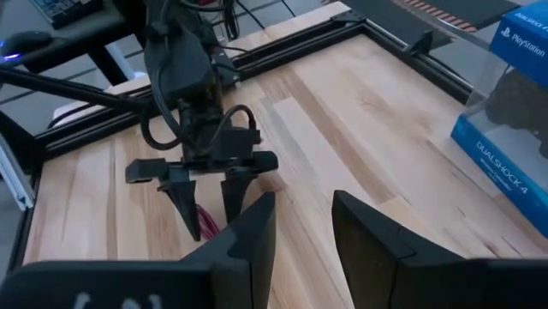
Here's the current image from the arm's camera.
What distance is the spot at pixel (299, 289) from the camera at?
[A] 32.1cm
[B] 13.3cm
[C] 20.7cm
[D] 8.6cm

[A] 32.1cm

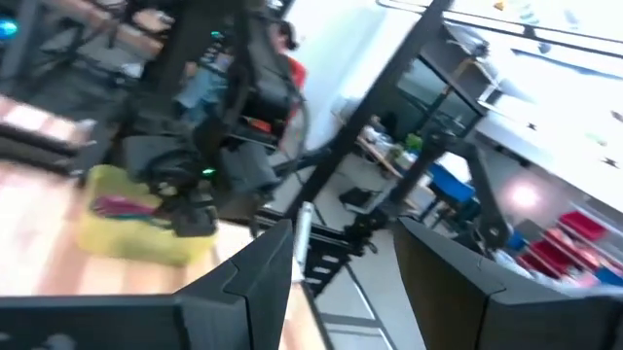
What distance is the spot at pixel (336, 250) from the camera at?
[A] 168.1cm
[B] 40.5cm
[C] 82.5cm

[C] 82.5cm

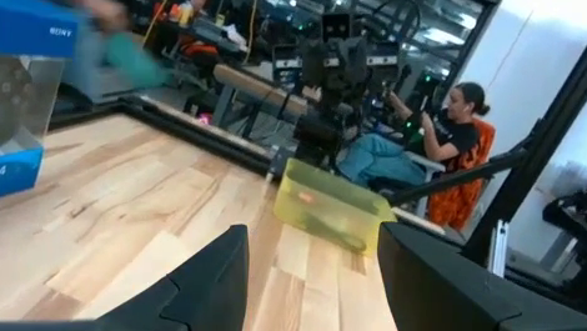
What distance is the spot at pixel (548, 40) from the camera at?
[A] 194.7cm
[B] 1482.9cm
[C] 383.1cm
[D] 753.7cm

[C] 383.1cm

